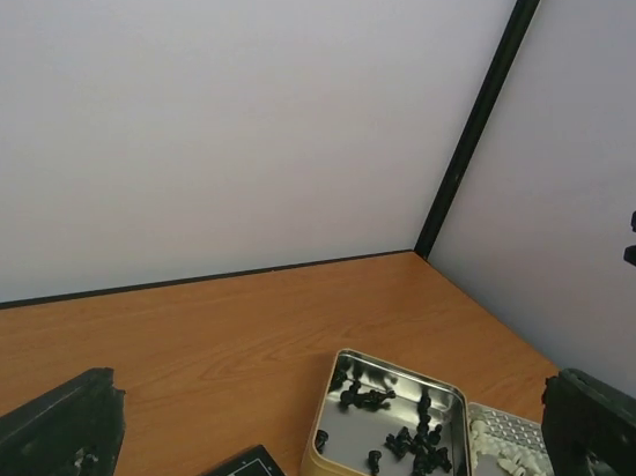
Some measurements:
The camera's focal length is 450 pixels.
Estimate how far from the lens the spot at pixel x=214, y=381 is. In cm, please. It's about 58.6 cm away.
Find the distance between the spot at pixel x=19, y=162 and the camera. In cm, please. Its depth is about 55.7 cm.
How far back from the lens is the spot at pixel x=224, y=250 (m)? It's 0.806 m away.
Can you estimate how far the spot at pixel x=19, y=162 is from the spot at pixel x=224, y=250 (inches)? It's about 13.4 in.
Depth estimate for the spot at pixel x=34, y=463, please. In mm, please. Around 73 mm.
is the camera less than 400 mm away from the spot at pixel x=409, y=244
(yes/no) no
